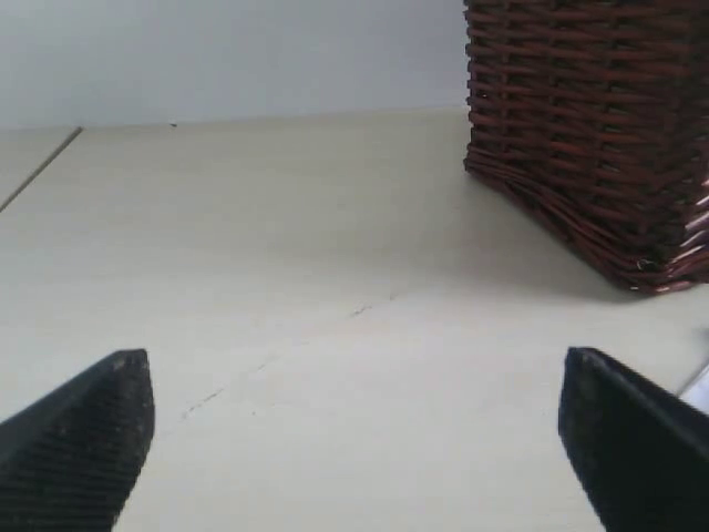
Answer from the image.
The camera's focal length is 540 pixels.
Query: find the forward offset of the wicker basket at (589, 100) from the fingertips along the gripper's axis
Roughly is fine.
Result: Looks like 30 centimetres.
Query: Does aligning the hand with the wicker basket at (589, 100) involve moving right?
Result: yes
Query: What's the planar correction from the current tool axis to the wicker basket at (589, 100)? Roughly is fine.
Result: It's 17 centimetres right and 3 centimetres up.
